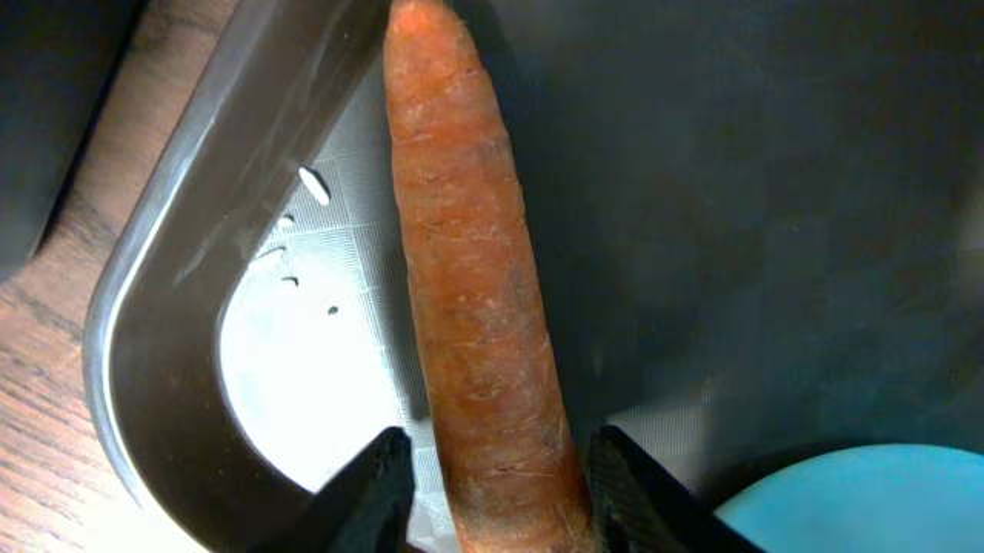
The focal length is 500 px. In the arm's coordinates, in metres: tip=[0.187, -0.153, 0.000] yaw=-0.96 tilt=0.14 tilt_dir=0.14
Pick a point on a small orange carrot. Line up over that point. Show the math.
Small orange carrot: pixel (468, 292)
Spot straight below the gripper: (490, 453)
Gap right in the picture ≈ -0.004 m
Gap up in the picture ≈ 0.037 m
Picture right, in the arm's axes = (cos(yaw), sin(yaw)) = (cos(-0.96), sin(-0.96)) = (0.574, -0.819)
Picture up, in the arm's axes = (-sin(yaw), cos(yaw)) = (0.819, 0.574)
Move = gap right * picture right + gap up * picture up = -0.004 * (0.574, -0.819) + 0.037 * (0.819, 0.574) = (0.028, 0.025) m
Goal = tip + move = (0.187, -0.153) + (0.028, 0.025) = (0.215, -0.128) m
Distance to move = sqrt(0.028^2 + 0.025^2) = 0.038 m
Lined up to begin with (within 0.02 m)? 0.038 >= 0.02, so no
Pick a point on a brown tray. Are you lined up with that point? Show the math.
Brown tray: pixel (183, 277)
Spot straight below the gripper: (490, 453)
Gap right in the picture ≈ -0.052 m
Gap up in the picture ≈ 0.035 m
Picture right, in the arm's axes = (cos(yaw), sin(yaw)) = (cos(-0.96), sin(-0.96)) = (0.574, -0.819)
Picture up, in the arm's axes = (-sin(yaw), cos(yaw)) = (0.819, 0.574)
Move = gap right * picture right + gap up * picture up = -0.052 * (0.574, -0.819) + 0.035 * (0.819, 0.574) = (-0.001, 0.063) m
Goal = tip + move = (0.187, -0.153) + (-0.001, 0.063) = (0.186, -0.090) m
Distance to move = sqrt((-0.001)^2 + 0.063^2) = 0.063 m
Lined up (within 0.02 m)? 0.063 >= 0.02, so no
